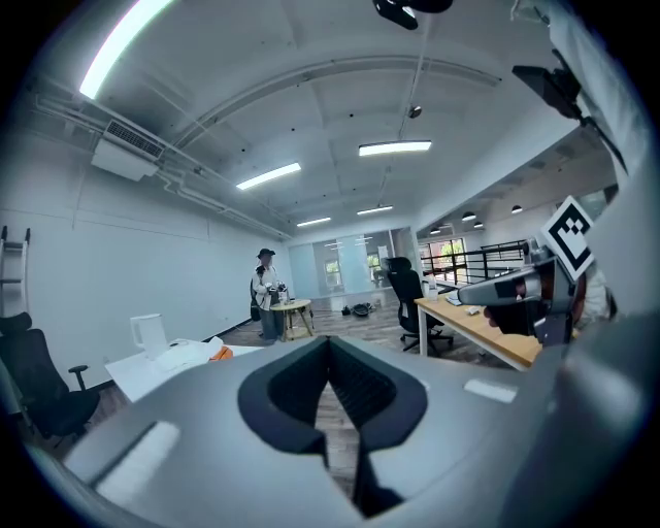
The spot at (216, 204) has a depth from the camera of 2.43 m.
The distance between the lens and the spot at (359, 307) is 3.36 m.
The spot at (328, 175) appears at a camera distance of 3.64 m.
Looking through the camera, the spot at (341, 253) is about 5.35 m away.
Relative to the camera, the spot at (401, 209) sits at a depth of 5.19 m.
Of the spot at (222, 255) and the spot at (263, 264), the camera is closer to the spot at (263, 264).
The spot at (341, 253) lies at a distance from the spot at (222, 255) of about 3.62 m.
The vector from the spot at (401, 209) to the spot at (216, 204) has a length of 5.56 m.
